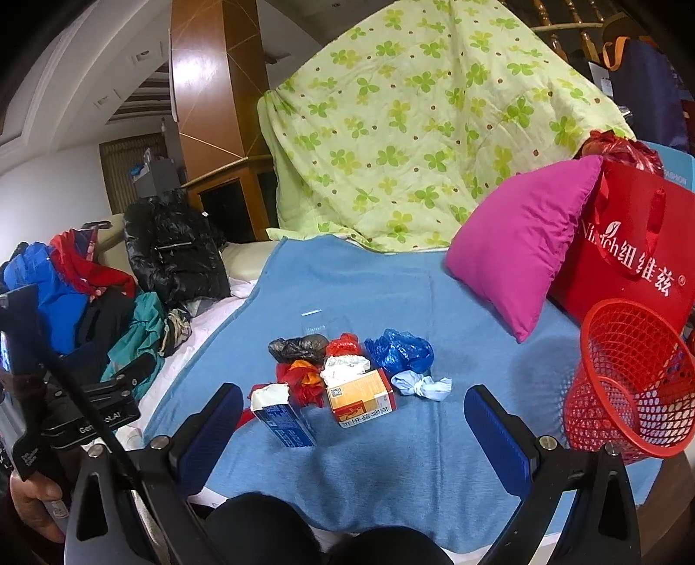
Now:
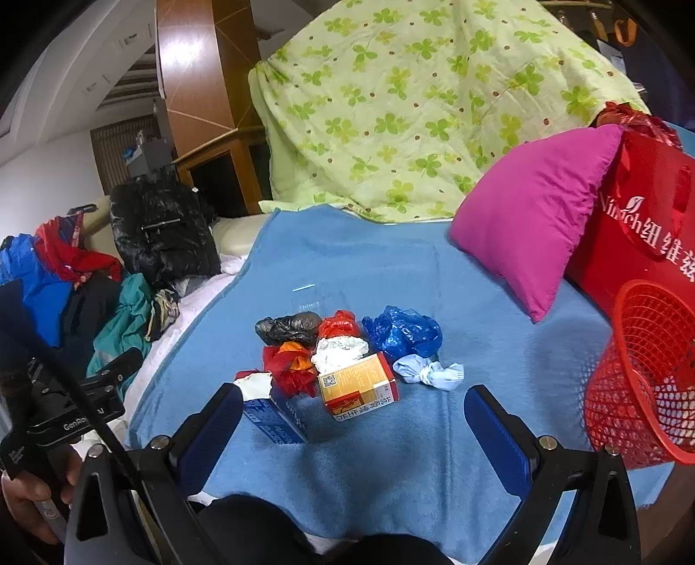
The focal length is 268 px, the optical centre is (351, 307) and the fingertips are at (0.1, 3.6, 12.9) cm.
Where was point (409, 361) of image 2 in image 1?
[405, 376]
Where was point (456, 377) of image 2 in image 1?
[445, 389]
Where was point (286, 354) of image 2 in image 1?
[297, 370]
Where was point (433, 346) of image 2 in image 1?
[425, 363]
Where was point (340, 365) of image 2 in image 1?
[345, 379]
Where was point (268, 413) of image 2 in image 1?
[284, 418]
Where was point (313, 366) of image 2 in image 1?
[322, 380]
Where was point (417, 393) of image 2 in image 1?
[411, 403]
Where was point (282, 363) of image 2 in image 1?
[294, 377]
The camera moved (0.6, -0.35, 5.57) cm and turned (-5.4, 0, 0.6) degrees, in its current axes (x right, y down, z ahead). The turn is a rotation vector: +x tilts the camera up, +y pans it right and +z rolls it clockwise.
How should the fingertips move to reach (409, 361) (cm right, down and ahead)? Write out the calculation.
In image 1: (405, 376)
Lens distortion: too large to triangulate
Depth ≈ 30.0 cm
Right of the camera ≈ 6.7 cm
Down from the camera ≈ 6.3 cm
From the fingertips = (right, down, depth) - fingertips = (6.7, 6.3, 30.0) - (0.1, 3.6, 12.9) = (6.6, 2.7, 17.1) cm
Between the fingers? no
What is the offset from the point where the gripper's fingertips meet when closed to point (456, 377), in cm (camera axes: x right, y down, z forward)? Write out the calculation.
In image 1: (445, 389)
Lens distortion: too large to triangulate
Depth ≈ 27.3 cm
Right of the camera ≈ 11.6 cm
Down from the camera ≈ 7.7 cm
From the fingertips = (right, down, depth) - fingertips = (11.6, 7.7, 27.3) - (0.1, 3.6, 12.9) = (11.5, 4.1, 14.4) cm
Between the fingers? no
